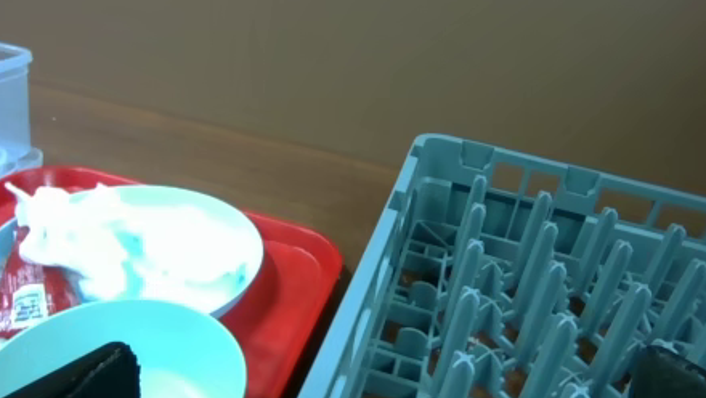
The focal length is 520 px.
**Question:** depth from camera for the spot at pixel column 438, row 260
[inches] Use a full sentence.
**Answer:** In this image, the depth of the spot at pixel column 438, row 260 is roughly 17.2in.

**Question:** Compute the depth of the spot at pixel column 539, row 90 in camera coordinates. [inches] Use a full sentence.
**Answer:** Looking through the camera, the spot at pixel column 539, row 90 is about 22.3in away.

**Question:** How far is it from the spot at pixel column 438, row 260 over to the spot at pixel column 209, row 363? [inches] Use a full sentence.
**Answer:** A string stretched from the spot at pixel column 438, row 260 to the spot at pixel column 209, row 363 would measure 8.3in.

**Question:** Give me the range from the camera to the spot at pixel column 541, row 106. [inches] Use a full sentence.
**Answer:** The camera is separated from the spot at pixel column 541, row 106 by 22.6in.

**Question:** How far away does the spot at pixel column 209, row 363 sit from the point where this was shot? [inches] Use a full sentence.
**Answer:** The picture puts the spot at pixel column 209, row 363 at a depth of 11.7in.

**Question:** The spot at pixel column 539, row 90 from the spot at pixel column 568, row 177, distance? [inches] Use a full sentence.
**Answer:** The direct distance between the spot at pixel column 539, row 90 and the spot at pixel column 568, row 177 works out to 6.2in.

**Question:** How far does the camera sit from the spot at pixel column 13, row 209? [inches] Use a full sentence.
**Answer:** The spot at pixel column 13, row 209 lies at roughly 17.6in from the camera.

